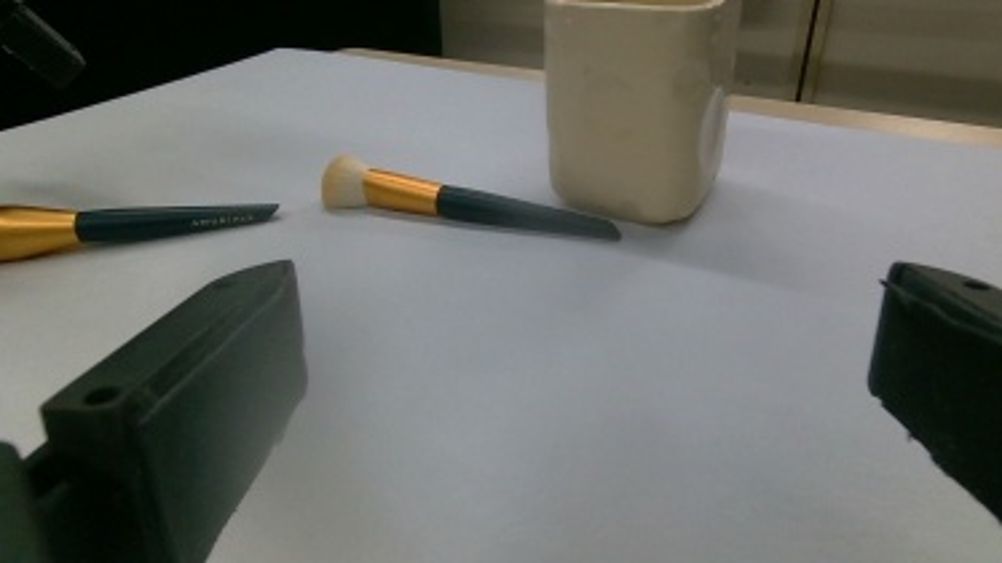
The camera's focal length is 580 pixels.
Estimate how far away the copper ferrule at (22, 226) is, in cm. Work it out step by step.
Actual span ≈ 2.6 cm
Edges: (22, 207), (22, 258)
Span in the image = 258 - 207 = 51 px
Distance from the camera = focal length * actual span / span in the image = 580 * 2.6 / 51 = 29.6 cm
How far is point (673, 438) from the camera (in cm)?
19.0
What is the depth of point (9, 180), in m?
0.390
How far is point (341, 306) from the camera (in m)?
0.258
